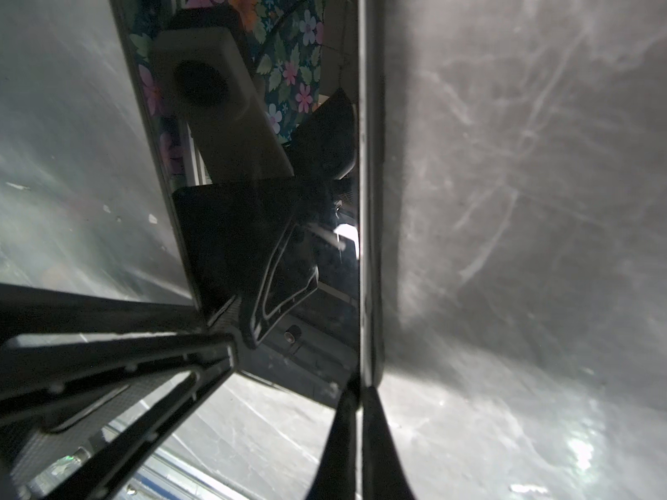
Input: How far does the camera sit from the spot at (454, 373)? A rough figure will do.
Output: 0.08 meters.
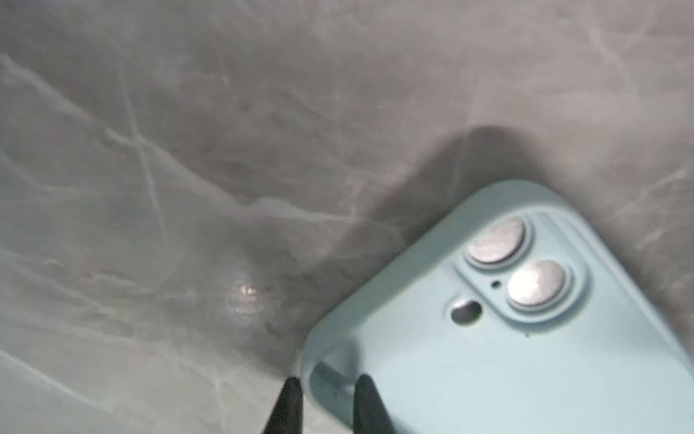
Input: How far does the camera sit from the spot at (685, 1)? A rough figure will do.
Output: 0.07 meters.
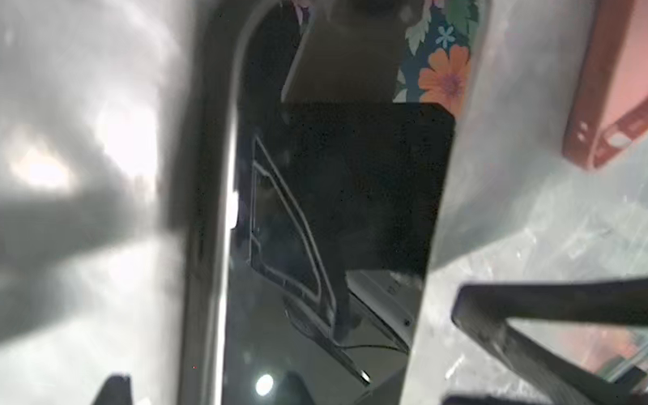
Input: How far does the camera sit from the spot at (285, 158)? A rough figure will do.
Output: 0.11 meters.
